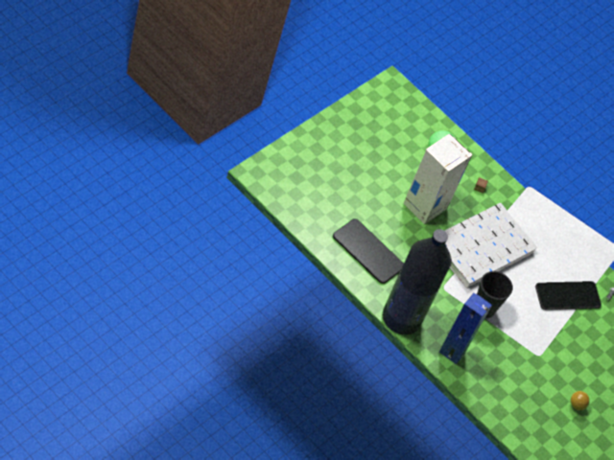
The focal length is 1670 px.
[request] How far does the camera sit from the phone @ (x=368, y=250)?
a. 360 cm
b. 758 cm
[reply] a. 360 cm
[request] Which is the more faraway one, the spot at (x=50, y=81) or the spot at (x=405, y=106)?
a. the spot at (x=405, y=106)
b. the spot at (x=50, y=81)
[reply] b. the spot at (x=50, y=81)
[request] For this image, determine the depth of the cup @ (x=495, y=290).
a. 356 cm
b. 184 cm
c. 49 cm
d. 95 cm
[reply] a. 356 cm
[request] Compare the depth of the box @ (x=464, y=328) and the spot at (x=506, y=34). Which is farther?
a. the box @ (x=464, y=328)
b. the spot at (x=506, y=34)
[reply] b. the spot at (x=506, y=34)
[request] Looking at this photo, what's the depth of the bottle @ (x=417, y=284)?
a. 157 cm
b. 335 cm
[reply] b. 335 cm
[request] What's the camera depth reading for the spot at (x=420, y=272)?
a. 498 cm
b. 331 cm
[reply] b. 331 cm
